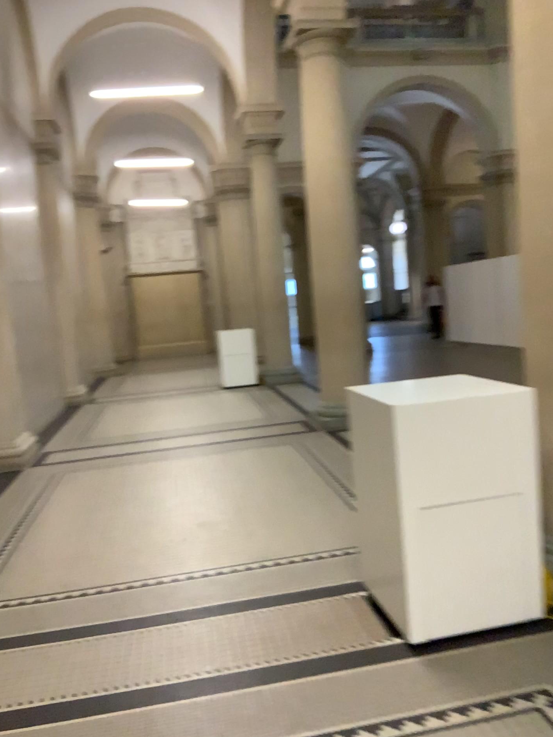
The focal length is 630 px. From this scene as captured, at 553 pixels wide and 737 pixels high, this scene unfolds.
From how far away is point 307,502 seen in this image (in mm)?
4413

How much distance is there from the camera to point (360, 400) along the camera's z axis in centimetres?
273

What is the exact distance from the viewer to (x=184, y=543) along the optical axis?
12.6 feet

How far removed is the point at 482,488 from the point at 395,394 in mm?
508

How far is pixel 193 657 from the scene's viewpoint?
260 cm

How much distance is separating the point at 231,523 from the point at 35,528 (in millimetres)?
1378

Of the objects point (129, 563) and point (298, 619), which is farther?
point (129, 563)

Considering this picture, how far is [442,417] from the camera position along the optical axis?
245 cm

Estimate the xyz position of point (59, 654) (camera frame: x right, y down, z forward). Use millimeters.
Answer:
(-934, 1229, 2715)

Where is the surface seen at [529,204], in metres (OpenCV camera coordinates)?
(1.11, -0.72, 2.75)

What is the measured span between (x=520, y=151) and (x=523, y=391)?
42.3 inches

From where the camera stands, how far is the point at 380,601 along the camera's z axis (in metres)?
2.78

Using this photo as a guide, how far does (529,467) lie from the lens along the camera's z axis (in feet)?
8.37

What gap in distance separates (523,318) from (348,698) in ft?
5.82

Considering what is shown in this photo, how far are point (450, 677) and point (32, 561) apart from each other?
8.44 ft

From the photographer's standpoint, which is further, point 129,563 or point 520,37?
point 129,563

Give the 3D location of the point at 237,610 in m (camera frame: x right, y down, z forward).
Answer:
(-0.18, 1.14, 2.96)

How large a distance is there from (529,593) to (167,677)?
1505mm

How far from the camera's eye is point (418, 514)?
2486 mm

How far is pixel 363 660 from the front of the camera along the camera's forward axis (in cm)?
247
